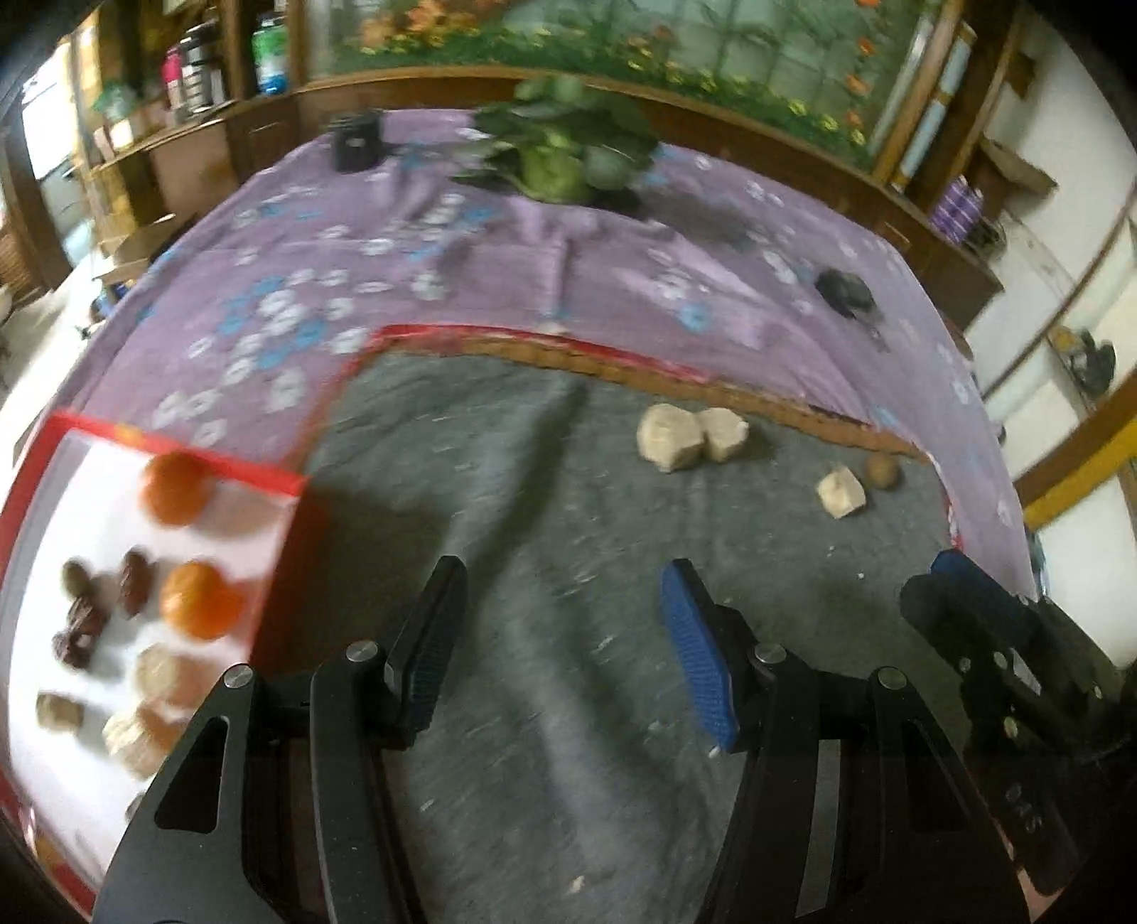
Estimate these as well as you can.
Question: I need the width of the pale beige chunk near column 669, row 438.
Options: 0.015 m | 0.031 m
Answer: 0.031 m

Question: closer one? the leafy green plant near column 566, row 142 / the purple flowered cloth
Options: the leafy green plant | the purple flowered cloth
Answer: the purple flowered cloth

